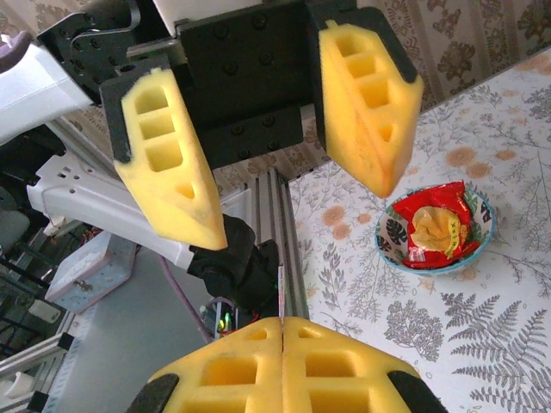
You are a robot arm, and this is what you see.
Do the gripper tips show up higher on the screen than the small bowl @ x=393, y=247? no
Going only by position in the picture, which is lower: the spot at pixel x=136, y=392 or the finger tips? the spot at pixel x=136, y=392
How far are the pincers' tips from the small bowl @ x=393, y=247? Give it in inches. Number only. 13.1
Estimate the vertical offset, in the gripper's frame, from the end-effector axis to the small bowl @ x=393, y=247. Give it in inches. down: 5.5
